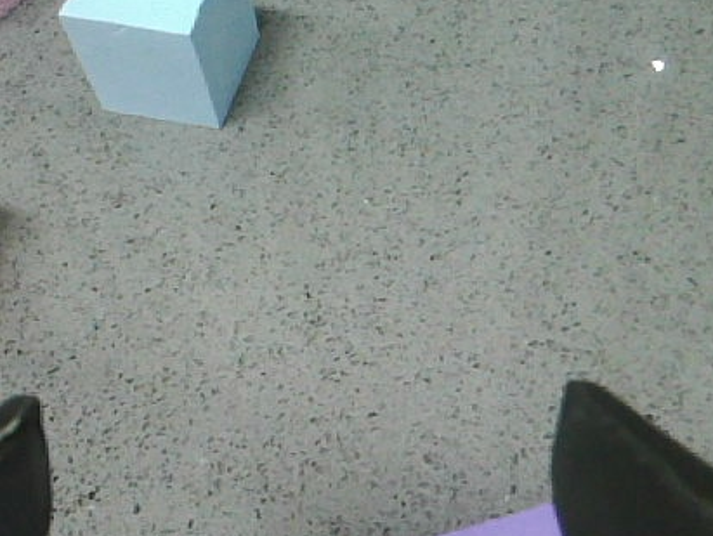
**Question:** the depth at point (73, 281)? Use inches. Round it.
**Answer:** Depth: 14 in.

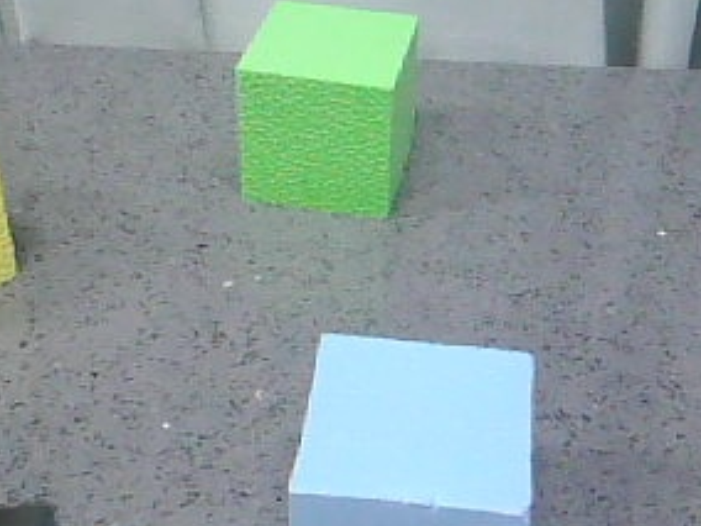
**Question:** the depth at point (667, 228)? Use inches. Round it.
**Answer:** Depth: 19 in.

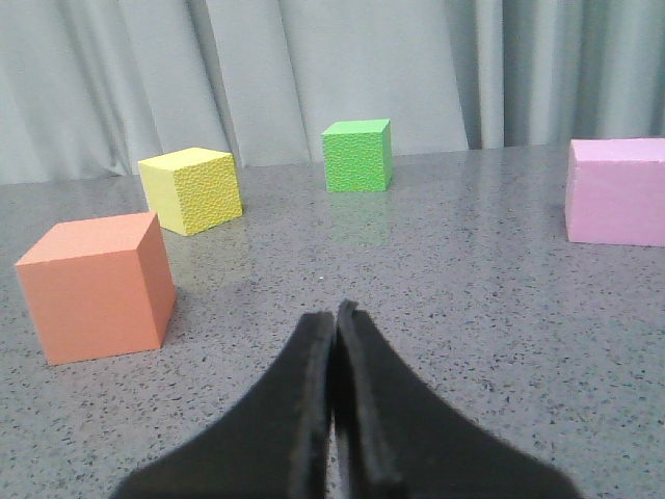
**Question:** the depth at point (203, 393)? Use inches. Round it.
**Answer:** Depth: 10 in.

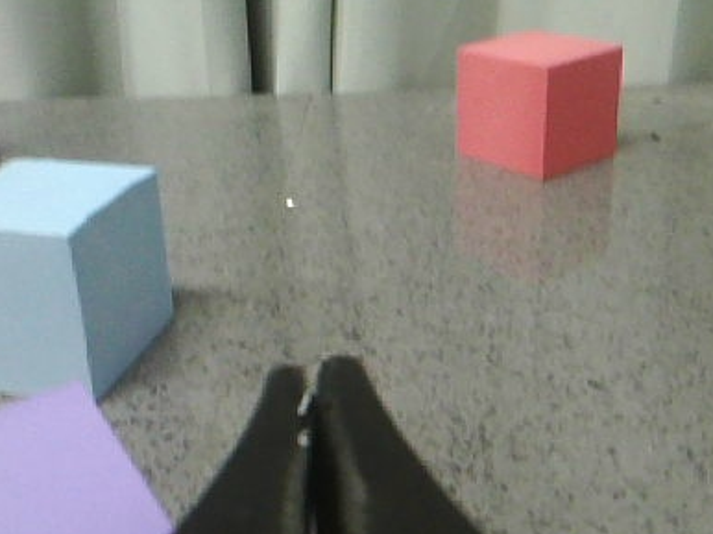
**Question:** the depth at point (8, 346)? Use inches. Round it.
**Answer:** Depth: 12 in.

